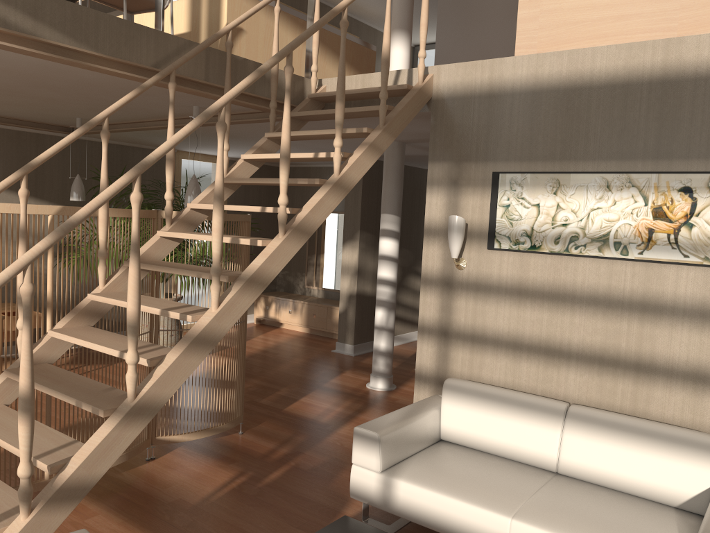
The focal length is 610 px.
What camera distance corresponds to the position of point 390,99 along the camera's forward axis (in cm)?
432

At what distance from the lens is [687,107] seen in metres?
3.23

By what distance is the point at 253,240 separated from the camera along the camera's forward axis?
3103 millimetres

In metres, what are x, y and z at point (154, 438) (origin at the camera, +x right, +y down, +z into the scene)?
(-1.32, 1.13, 4.06)

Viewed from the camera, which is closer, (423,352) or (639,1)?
(639,1)

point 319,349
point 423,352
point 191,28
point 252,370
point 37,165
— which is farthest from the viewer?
point 319,349

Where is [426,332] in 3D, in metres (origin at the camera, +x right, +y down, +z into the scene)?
(0.49, 0.45, 4.22)

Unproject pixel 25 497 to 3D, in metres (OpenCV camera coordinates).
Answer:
(-1.16, 0.82, 2.17)

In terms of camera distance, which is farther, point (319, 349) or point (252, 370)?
point (319, 349)

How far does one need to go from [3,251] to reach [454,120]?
493cm

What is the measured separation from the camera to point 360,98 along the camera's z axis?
4408 mm

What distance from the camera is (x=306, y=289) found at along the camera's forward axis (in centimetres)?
928

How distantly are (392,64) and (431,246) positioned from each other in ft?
7.89

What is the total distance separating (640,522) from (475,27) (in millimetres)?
6628

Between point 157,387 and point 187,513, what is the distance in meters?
1.17

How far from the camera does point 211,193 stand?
3.88 m

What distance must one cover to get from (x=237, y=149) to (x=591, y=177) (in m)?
4.87

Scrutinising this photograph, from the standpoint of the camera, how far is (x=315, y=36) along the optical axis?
179 inches

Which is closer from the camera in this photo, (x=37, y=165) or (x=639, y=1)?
(x=37, y=165)

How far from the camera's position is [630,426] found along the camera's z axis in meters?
3.04

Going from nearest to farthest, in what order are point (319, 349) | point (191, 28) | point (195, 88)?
point (195, 88)
point (191, 28)
point (319, 349)

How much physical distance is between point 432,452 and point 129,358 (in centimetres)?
175

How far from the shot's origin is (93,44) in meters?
3.32
